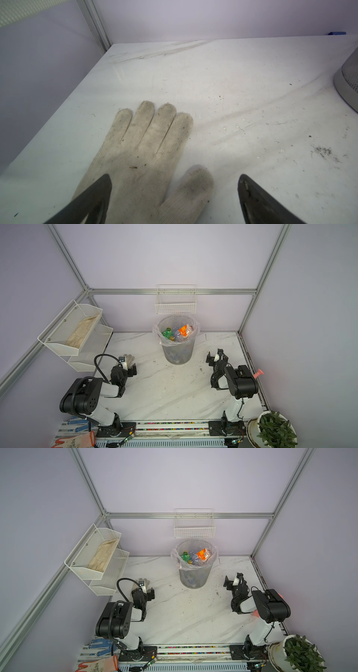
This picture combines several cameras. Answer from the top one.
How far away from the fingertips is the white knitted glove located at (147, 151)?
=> 77 millimetres.
